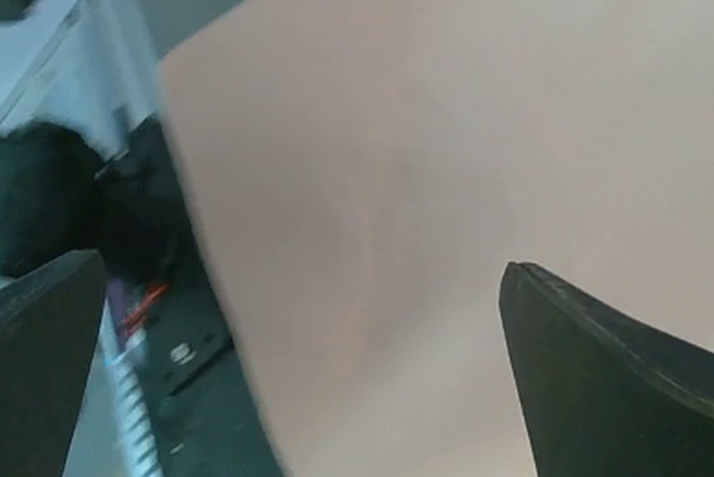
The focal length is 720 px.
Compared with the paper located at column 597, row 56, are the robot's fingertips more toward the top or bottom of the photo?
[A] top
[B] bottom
[B]
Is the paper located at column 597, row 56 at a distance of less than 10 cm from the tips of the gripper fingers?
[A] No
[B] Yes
[A]
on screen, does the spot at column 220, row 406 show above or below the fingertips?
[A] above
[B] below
[B]
